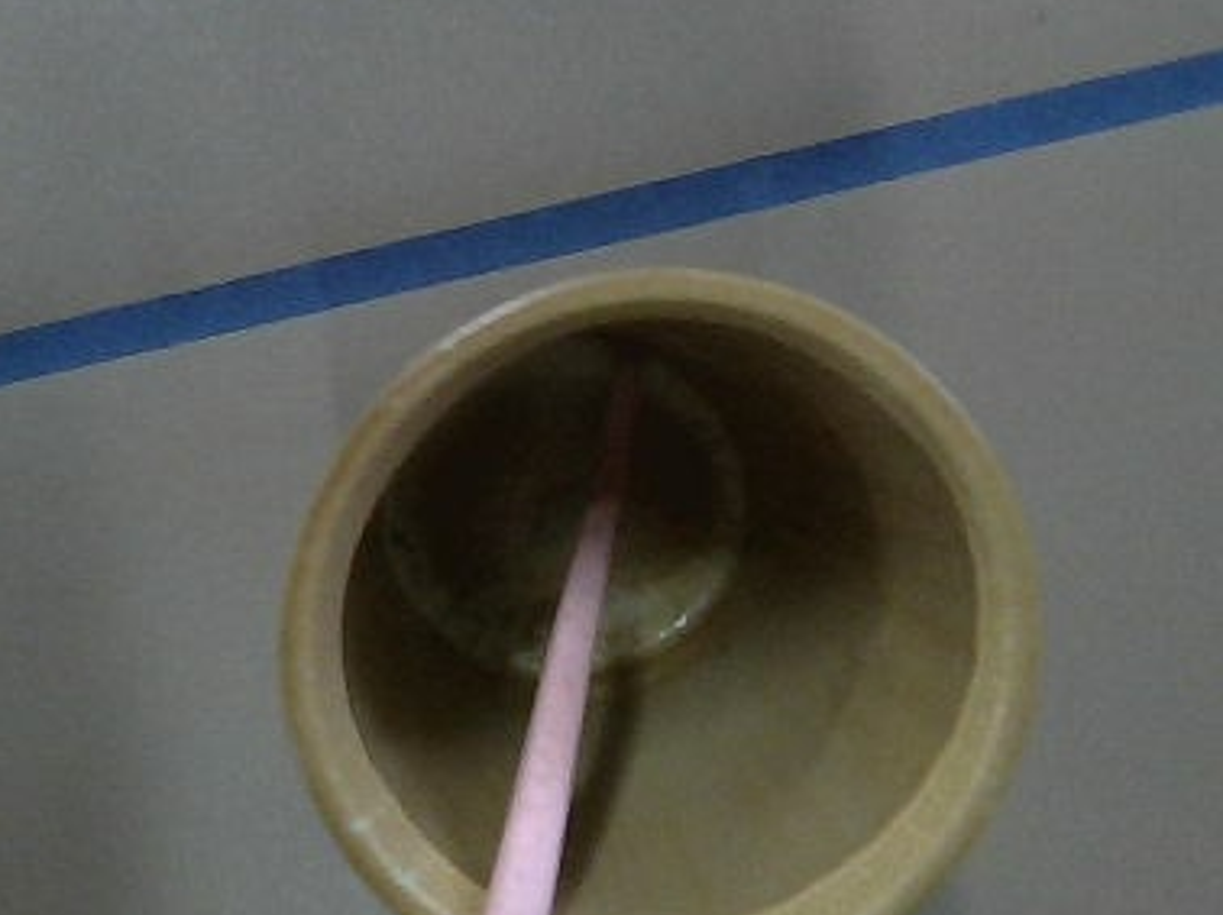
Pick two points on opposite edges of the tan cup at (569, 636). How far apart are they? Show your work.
Actual span ~ 8.5 cm
Opposite edges: (286, 636), (1036, 636)
Apparent span = 1036 - 286 = 750 px
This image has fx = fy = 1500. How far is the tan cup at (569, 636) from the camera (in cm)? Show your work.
Depth = focal length * actual span / apparent span = 1500 * 8.5 / 750 = 17.0 cm
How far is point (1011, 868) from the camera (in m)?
0.295
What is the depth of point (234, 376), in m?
0.293
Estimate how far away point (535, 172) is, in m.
0.290
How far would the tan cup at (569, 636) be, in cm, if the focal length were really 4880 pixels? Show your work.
Depth = focal length * actual span / apparent span = 4880 * 8.5 / 750 = 55.3 cm
